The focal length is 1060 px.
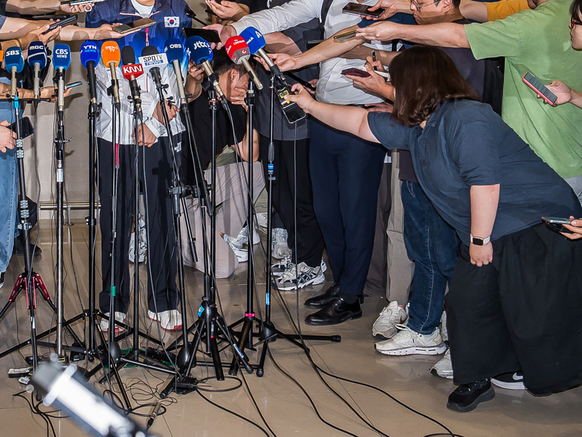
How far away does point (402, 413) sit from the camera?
3760 mm

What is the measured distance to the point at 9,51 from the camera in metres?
3.41

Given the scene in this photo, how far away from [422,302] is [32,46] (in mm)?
1884

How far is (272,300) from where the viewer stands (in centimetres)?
489

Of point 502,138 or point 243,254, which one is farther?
point 243,254

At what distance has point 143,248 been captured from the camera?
14.4 feet

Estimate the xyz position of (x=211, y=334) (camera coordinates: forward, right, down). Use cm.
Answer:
(402, -30, 44)

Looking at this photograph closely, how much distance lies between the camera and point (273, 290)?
505cm

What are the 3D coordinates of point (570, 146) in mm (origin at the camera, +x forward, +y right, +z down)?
(3929, 979, -259)

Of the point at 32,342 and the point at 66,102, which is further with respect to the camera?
the point at 66,102

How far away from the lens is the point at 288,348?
431 centimetres

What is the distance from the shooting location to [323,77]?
4600 millimetres

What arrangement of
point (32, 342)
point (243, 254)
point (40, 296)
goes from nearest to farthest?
point (32, 342) → point (40, 296) → point (243, 254)

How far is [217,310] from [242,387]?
0.33m

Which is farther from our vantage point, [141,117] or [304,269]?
[304,269]

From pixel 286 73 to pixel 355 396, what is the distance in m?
1.51

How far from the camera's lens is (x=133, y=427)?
45.7 inches

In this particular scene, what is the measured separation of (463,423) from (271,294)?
132cm

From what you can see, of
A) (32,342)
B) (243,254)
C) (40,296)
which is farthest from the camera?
(243,254)

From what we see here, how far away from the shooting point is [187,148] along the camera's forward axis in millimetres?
4460

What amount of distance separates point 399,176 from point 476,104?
85cm

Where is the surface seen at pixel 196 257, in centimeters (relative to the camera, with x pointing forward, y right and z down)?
(491, -44, 18)

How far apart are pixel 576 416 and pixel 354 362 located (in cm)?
83
